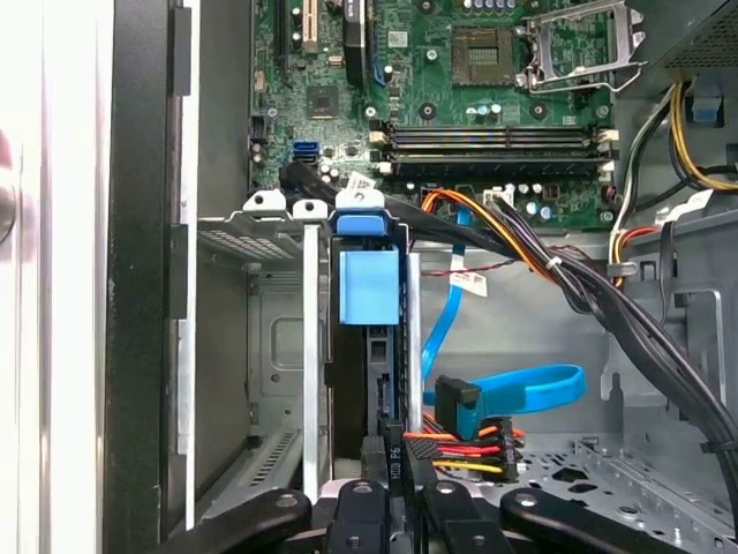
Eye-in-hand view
Tell me if the disk at (367, 336) is farther away than the spot at (657, 395).

No.

Tell me if the spot at (155, 424) is farther away than the spot at (38, 245).

No.

Tell me if the spot at (442, 522) is farther away than the spot at (466, 271).

No.

Tell me if the spot at (720, 83) is farther away than the spot at (639, 389).

Yes.

How far apart, point to point, are the spot at (155, 424) and the disk at (367, 336) in meters? Leave out the unit.

0.075

